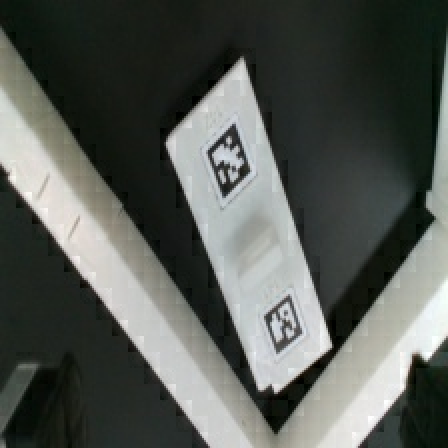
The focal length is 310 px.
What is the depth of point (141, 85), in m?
0.192
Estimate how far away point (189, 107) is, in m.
0.195
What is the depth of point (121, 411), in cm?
24.0
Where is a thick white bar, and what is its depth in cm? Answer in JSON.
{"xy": [101, 241], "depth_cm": 17.9}
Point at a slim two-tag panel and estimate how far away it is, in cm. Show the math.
Pixel: (251, 241)
Edge pixels: (204, 243), (290, 216)
Apparent size = √((290 − 204)² + (243 − 216)²) = 90 px
Physical size ≈ 5.5 cm
Depth = focal length × physical size / apparent size = 310 × 5.5 / 90 = 18.9 cm
